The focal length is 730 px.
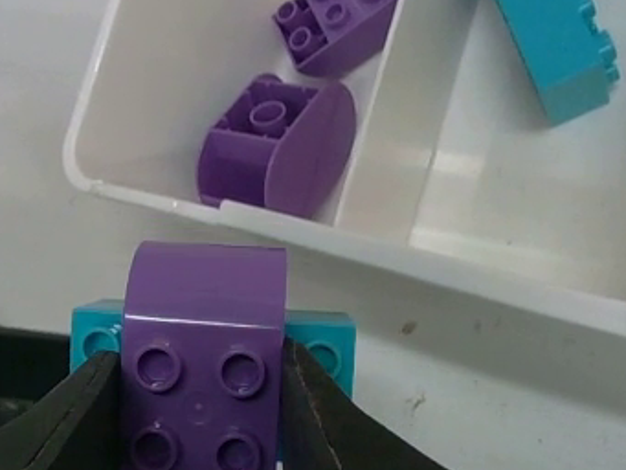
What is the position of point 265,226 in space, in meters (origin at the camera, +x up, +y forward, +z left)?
(0.002, 0.192, 0.013)

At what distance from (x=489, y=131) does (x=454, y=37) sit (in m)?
0.035

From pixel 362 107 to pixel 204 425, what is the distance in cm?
18.1

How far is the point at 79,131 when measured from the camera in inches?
9.17

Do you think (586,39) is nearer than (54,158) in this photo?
Yes

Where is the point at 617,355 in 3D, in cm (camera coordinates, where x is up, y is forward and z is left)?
(-3.8, 23.9, -9.6)

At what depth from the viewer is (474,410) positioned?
25.4 cm

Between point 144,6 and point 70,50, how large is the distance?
0.484 ft

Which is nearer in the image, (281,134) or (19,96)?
(281,134)

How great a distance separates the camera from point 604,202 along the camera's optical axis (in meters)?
0.246

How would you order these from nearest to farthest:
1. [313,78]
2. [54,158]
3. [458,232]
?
[458,232], [313,78], [54,158]

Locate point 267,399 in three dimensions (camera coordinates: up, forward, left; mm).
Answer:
(-31, 135, 9)

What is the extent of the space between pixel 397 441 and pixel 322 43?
0.707 feet

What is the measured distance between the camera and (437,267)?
6.79 inches

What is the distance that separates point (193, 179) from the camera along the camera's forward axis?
0.902 feet

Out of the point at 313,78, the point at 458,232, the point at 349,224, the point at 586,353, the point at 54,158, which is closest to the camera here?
the point at 349,224

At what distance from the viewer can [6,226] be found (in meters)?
0.369

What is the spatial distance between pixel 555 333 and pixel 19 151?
0.917 feet

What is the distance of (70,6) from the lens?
0.379 meters

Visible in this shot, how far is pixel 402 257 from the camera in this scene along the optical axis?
17.6 centimetres

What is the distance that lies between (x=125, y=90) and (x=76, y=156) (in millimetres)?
31

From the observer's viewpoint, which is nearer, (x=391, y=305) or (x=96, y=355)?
(x=96, y=355)

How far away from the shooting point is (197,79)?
0.890 ft
